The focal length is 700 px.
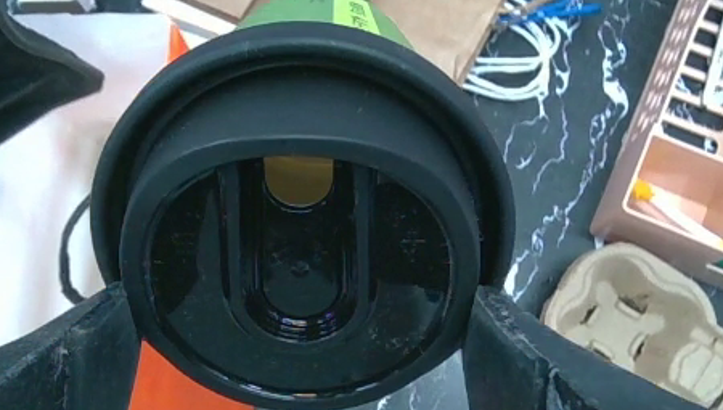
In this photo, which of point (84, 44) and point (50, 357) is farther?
point (84, 44)

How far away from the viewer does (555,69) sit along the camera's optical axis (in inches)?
24.40

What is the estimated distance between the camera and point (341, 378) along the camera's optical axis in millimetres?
146

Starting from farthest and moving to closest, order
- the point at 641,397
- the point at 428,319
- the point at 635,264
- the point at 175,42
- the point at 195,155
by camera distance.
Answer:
the point at 635,264, the point at 175,42, the point at 428,319, the point at 195,155, the point at 641,397

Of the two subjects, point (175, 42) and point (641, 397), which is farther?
point (175, 42)

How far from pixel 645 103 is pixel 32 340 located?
1.862 feet

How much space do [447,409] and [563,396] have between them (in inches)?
19.12

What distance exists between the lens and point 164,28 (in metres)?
0.34

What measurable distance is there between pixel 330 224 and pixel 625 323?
1.497 ft

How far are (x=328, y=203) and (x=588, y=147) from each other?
0.51m

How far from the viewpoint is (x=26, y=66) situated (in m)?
0.29

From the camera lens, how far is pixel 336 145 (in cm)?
11.6

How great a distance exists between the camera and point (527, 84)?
0.61m

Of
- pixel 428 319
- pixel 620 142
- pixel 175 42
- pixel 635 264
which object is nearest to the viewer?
pixel 428 319

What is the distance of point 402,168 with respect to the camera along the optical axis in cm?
12.0

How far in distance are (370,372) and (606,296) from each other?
433 mm

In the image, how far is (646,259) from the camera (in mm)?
504

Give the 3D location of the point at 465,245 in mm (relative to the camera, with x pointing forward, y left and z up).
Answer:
(130, -19, -7)

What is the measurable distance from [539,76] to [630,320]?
22.0cm

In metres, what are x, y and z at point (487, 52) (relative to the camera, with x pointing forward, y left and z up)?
(0.623, -0.111, 0.135)

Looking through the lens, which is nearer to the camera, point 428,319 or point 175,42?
point 428,319

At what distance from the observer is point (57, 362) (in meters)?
0.10

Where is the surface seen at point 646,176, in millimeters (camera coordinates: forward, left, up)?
(557, -224, 23)
